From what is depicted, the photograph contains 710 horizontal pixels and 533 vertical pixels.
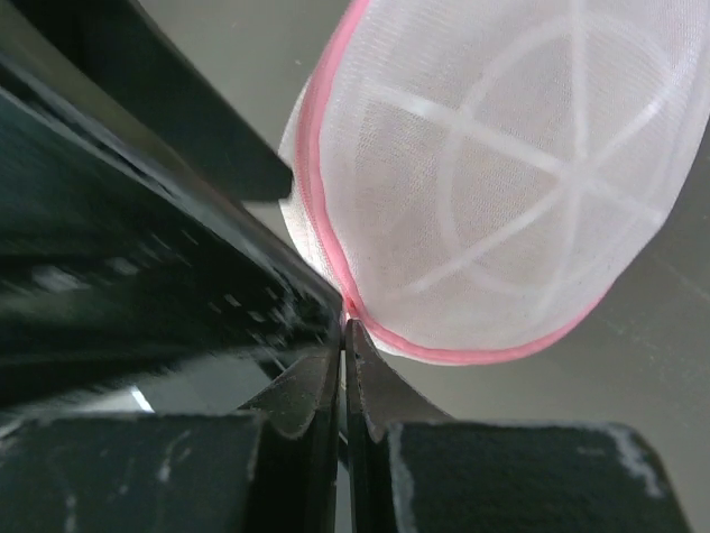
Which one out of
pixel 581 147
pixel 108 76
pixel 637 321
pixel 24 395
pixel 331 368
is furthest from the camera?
pixel 637 321

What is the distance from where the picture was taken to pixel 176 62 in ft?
0.42

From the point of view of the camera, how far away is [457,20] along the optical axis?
13.3cm

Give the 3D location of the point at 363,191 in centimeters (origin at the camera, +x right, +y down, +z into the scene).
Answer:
(0.3, -2.4, 14.1)

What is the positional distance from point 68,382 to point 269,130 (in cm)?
26.1

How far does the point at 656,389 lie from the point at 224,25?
0.35 m

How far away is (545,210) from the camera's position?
0.15 metres

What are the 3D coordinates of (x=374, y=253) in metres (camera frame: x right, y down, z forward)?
(0.006, -0.004, 0.147)

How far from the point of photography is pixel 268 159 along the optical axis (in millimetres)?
150

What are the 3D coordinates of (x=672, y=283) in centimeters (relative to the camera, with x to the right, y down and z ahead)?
(15.2, 0.8, 20.8)

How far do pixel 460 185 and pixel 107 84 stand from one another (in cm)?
11.2

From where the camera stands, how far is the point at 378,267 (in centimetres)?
14.8

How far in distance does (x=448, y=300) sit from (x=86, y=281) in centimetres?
11.8

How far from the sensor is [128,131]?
0.202 feet

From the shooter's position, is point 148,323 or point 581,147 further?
point 581,147

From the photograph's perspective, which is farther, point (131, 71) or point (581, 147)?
point (581, 147)

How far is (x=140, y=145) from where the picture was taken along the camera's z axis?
62mm

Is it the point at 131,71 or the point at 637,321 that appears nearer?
the point at 131,71

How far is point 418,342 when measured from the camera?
0.16m

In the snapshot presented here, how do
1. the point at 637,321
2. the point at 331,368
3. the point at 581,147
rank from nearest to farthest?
the point at 331,368 < the point at 581,147 < the point at 637,321

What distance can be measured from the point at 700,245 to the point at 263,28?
29.0 centimetres

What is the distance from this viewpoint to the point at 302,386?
8.8cm

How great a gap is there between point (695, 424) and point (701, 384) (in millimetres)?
20
